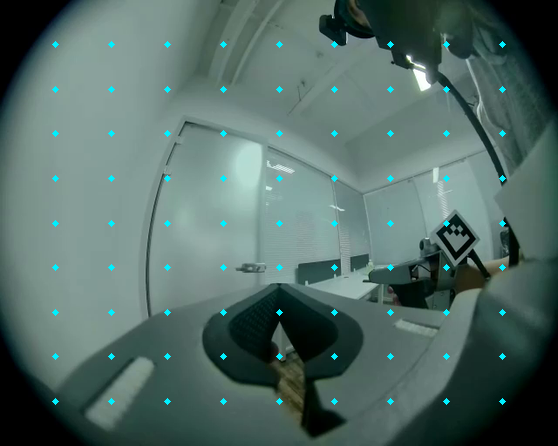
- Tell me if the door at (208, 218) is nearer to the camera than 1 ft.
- No
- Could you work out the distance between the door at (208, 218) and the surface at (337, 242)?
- 5.4 ft
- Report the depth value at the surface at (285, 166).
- 5.0 ft
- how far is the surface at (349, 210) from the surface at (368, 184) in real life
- 3.2 ft
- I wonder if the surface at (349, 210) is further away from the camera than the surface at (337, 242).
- Yes
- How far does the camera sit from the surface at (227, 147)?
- 3.8 ft
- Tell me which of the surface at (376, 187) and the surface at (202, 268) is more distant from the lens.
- The surface at (376, 187)
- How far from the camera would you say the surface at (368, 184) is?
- 8.0 ft
